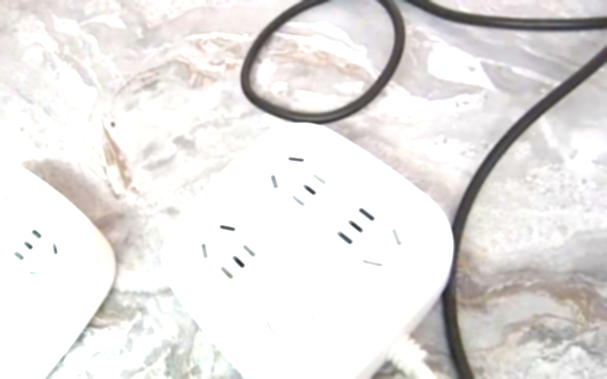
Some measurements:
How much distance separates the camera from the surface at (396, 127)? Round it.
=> 28 cm
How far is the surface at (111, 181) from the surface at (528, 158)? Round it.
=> 21 cm
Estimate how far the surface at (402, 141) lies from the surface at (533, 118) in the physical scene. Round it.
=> 5 cm
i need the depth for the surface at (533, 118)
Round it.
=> 25 cm
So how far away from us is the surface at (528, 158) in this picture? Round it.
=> 26 cm
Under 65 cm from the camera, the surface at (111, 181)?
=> Yes
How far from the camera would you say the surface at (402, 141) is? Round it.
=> 27 cm
